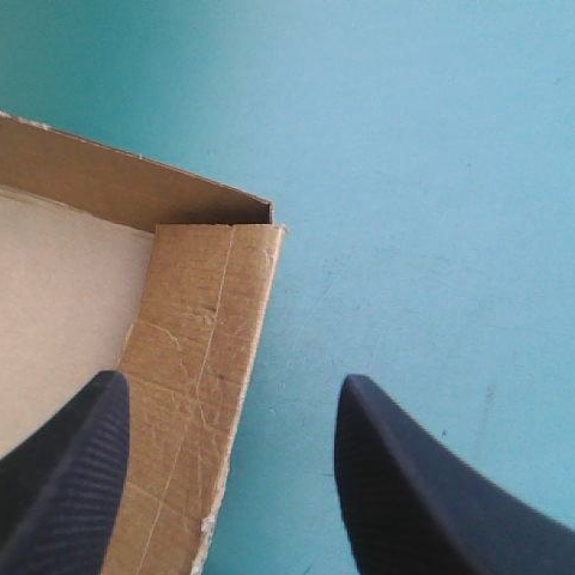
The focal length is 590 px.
How far away from the fingertips is the box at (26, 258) (meters)?
0.272 m.
